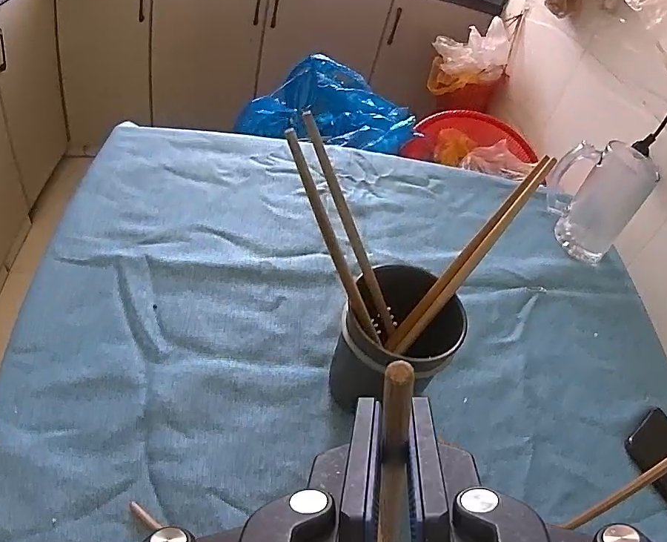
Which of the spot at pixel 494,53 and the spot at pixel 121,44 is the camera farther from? spot at pixel 121,44
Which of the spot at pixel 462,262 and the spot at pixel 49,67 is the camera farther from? spot at pixel 49,67
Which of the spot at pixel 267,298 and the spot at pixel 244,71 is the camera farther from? spot at pixel 244,71
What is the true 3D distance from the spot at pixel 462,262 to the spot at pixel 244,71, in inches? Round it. 51
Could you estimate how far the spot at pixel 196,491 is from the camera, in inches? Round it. 11
